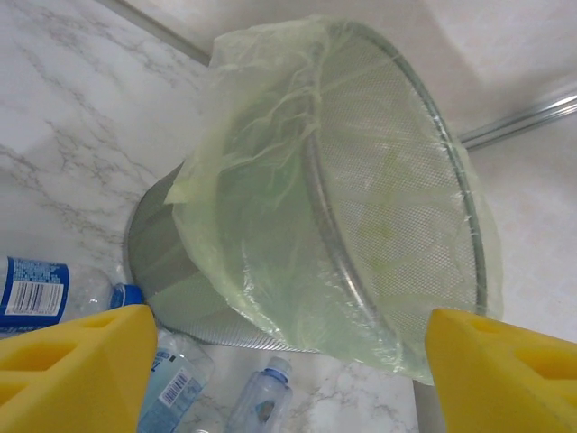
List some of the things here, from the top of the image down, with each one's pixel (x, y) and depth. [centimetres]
1. clear plastic bottle: [35, 294], 26.2 cm
2. clear plastic bottle: [181, 369], 32.7 cm
3. clear plastic bottle: [264, 400], 44.5 cm

